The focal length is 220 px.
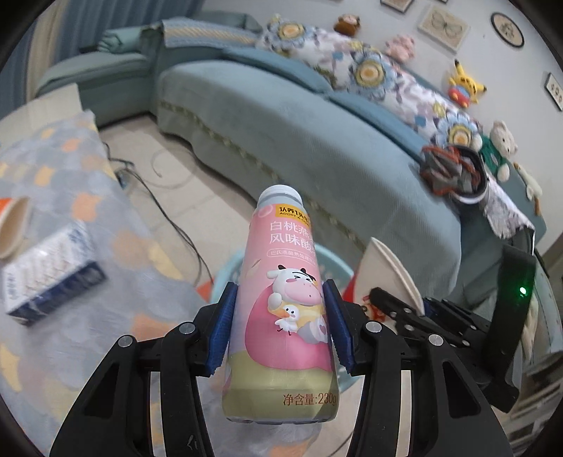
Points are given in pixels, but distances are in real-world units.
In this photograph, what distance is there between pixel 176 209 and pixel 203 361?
768mm

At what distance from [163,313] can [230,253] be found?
54.8cm

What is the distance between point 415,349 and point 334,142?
607 millimetres

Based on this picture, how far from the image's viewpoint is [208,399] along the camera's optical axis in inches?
5.19

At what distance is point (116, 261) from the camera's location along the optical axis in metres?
0.172

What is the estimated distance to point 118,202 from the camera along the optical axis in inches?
8.49

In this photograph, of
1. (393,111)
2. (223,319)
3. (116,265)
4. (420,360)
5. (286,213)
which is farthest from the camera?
(393,111)

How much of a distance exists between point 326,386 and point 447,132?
1.168 metres

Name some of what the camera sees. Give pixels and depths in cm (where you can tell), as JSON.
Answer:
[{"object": "table", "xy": [71, 197]}, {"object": "pink yogurt-drink bottle", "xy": [281, 299], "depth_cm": 9.2}]

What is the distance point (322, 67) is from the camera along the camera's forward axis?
2.952 ft

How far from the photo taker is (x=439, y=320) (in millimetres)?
159

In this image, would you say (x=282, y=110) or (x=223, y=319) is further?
(x=282, y=110)

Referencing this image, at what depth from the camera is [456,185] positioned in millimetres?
545

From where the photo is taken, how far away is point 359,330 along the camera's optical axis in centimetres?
7.6

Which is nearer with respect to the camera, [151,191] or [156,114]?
[151,191]

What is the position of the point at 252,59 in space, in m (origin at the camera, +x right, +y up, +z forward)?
(-0.153, 0.903, 0.855)

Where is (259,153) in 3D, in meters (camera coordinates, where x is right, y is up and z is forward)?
(-0.075, 0.274, 0.709)

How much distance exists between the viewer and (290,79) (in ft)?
2.748
